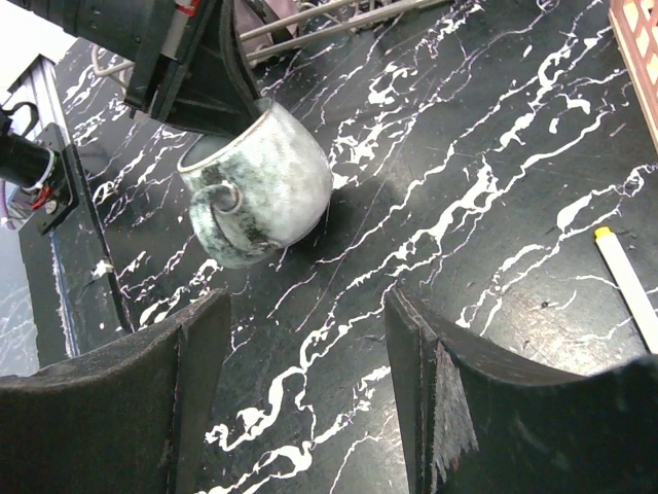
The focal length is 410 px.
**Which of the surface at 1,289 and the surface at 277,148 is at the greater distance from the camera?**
That's the surface at 1,289.

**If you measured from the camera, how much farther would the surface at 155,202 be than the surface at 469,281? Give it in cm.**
The surface at 155,202 is 17.5 cm farther back.

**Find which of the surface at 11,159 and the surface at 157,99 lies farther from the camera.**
The surface at 11,159, I'd say.

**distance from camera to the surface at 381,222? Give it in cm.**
30.5 cm from the camera.

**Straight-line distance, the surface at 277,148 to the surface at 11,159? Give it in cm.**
I'd say 45.6 cm.

